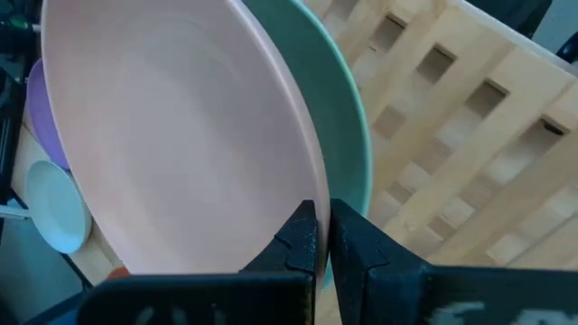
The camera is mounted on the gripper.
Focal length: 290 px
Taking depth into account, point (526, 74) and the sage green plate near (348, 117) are 76 mm apart.
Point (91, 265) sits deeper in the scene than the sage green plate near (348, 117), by 496 mm.
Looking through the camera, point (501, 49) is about 121 mm away.
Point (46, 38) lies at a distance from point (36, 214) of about 678 mm.
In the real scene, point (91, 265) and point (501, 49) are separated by 763 mm, point to point.
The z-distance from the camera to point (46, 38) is 147 mm.
